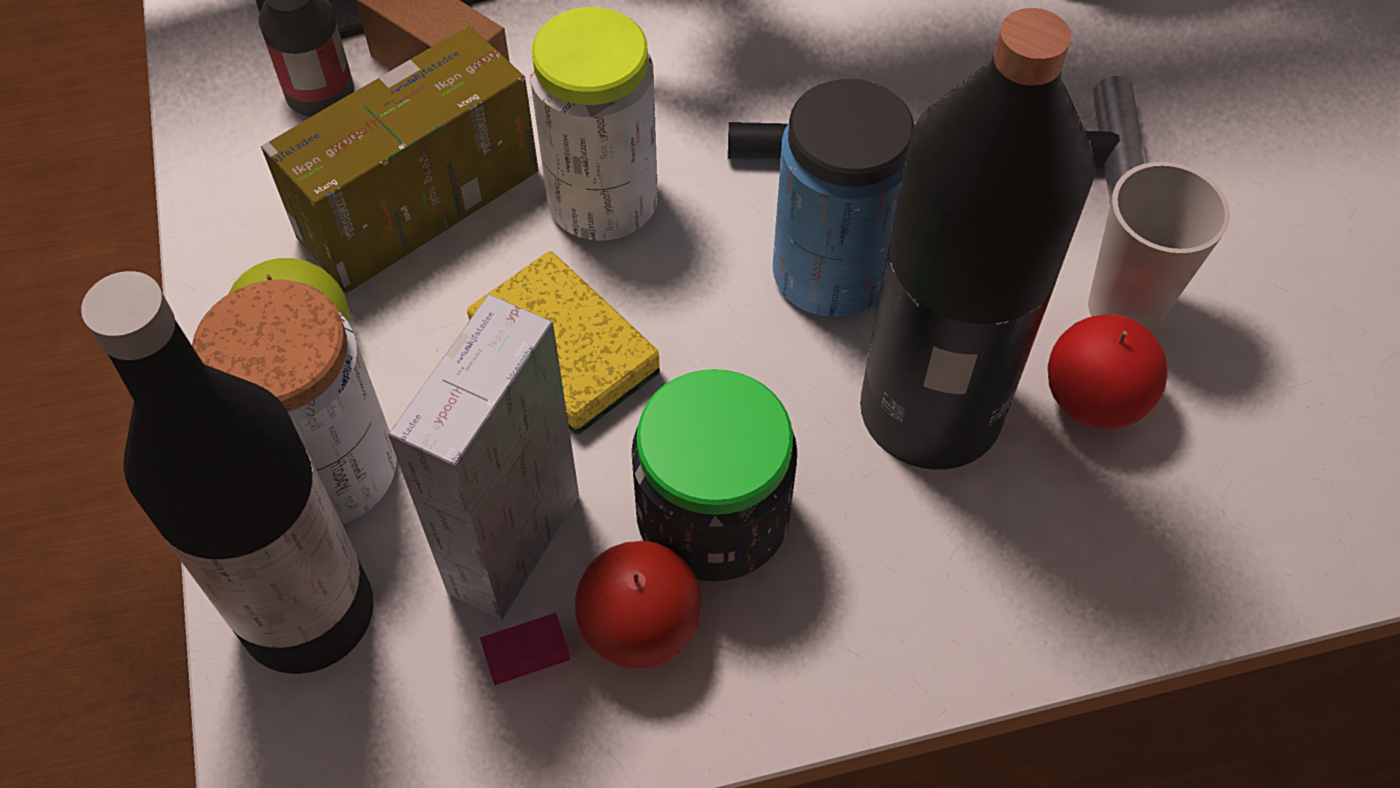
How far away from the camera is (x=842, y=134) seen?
0.80 meters

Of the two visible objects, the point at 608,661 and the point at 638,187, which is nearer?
the point at 608,661

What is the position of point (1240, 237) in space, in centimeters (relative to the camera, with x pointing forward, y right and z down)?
(94.0, 35.7, -10.3)

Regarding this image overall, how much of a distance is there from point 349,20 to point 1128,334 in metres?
0.59

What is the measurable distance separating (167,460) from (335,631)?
188mm

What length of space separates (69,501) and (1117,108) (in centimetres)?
120.5

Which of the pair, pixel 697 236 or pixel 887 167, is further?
pixel 697 236

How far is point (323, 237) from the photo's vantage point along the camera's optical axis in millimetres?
869

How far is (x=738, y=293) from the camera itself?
0.92 meters

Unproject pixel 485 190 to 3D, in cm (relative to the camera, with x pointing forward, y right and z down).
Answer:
(94.0, -14.2, -13.4)

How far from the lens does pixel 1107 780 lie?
4.678ft

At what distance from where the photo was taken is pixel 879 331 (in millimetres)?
787

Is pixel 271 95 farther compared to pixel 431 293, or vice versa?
pixel 271 95

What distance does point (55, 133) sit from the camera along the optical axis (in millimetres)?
1864

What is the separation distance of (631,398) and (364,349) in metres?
0.17

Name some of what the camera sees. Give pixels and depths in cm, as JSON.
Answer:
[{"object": "block", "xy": [525, 648], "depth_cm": 77.0}, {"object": "box", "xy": [405, 157], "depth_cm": 86.4}]

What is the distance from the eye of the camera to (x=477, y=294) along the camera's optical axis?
0.92m

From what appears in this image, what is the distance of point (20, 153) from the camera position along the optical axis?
1.85m
